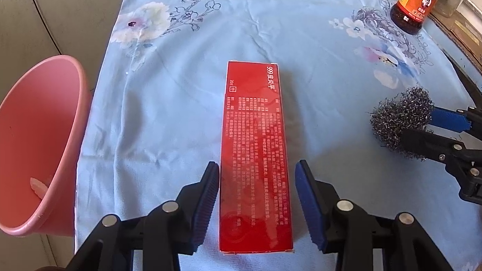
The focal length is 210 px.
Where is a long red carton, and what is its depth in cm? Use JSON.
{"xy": [255, 155], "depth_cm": 12.6}
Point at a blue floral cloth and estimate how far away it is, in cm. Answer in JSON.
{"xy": [295, 34], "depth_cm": 23.2}
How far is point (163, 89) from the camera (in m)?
0.173
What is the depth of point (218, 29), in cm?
22.3
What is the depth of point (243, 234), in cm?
9.7
